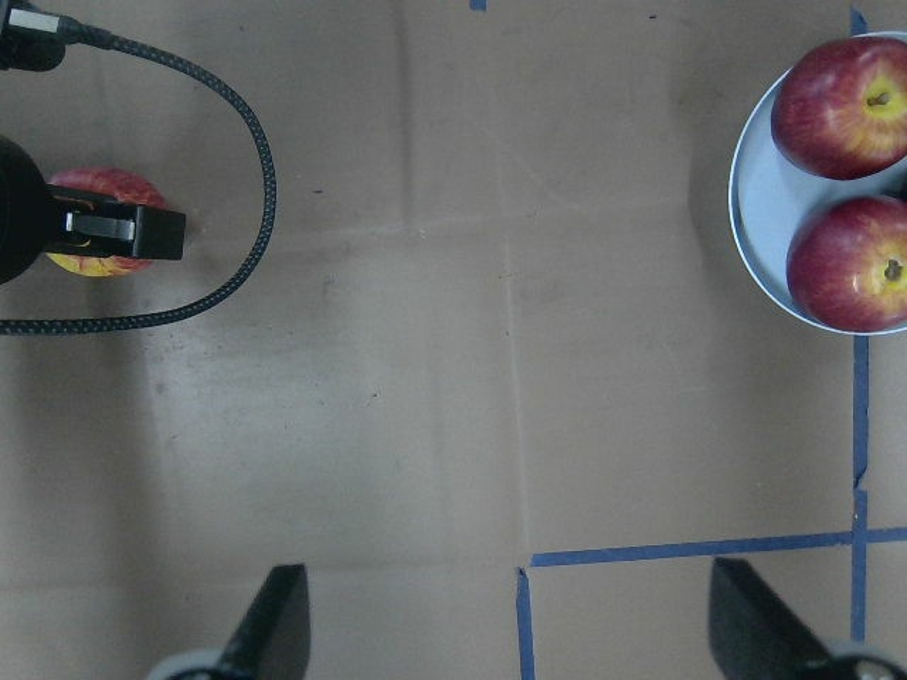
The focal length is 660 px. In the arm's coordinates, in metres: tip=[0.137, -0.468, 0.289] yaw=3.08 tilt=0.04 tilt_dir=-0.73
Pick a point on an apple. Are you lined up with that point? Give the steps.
Apple: pixel (839, 109)
Spot straight below the gripper: (489, 390)
Offset right in the image ≈ 0.189 m
Offset up in the image ≈ 0.161 m
Image right, in the arm's axes = (cos(yaw), sin(yaw)) = (cos(3.08), sin(3.08)) = (-0.998, 0.062)
Image up, in the arm's axes = (-sin(yaw), cos(yaw)) = (-0.062, -0.998)
Move = offset right * image right + offset up * image up = 0.189 * (-0.998, 0.062) + 0.161 * (-0.062, -0.998) = (-0.199, -0.149) m
Target = tip + move = (0.137, -0.468) + (-0.199, -0.149) = (-0.062, -0.617) m
Length of the move = sqrt((-0.199)^2 + (-0.149)^2) = 0.249 m
Lined up (within 0.02 m)? 0.249 >= 0.02, so no
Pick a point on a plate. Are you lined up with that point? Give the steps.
Plate: pixel (773, 194)
Spot straight below the gripper: (489, 390)
Offset right in the image ≈ 0.183 m
Offset up in the image ≈ 0.124 m
Image right, in the arm's axes = (cos(yaw), sin(yaw)) = (cos(3.08), sin(3.08)) = (-0.998, 0.062)
Image up, in the arm's axes = (-sin(yaw), cos(yaw)) = (-0.062, -0.998)
Move = offset right * image right + offset up * image up = 0.183 * (-0.998, 0.062) + 0.124 * (-0.062, -0.998) = (-0.190, -0.112) m
Target = tip + move = (0.137, -0.468) + (-0.190, -0.112) = (-0.053, -0.580) m
Length of the move = sqrt((-0.190)^2 + (-0.112)^2) = 0.221 m
Lined up (within 0.02 m)? 0.221 >= 0.02, so no
